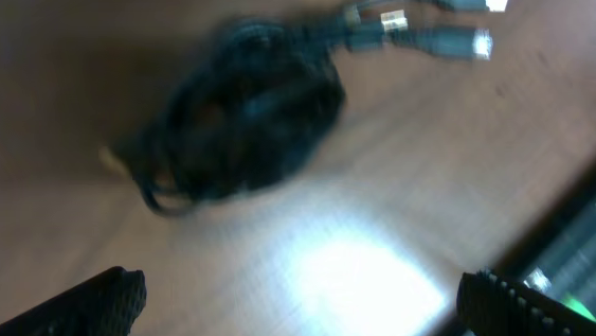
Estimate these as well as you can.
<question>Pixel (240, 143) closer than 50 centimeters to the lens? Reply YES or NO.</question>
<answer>YES</answer>
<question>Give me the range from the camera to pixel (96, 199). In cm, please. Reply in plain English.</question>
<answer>The distance from the camera to pixel (96, 199) is 20.7 centimeters.</answer>
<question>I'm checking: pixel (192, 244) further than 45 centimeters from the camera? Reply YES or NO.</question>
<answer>NO</answer>
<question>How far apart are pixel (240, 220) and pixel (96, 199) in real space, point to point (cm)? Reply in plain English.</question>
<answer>The distance of pixel (240, 220) from pixel (96, 199) is about 8.6 centimeters.</answer>
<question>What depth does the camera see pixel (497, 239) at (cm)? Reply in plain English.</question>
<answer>The camera sees pixel (497, 239) at a depth of 23.6 centimeters.</answer>
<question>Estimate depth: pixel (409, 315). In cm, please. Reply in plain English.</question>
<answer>The range from the camera to pixel (409, 315) is 23.2 centimeters.</answer>
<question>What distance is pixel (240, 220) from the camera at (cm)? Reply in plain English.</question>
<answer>The camera sees pixel (240, 220) at a depth of 21.6 centimeters.</answer>
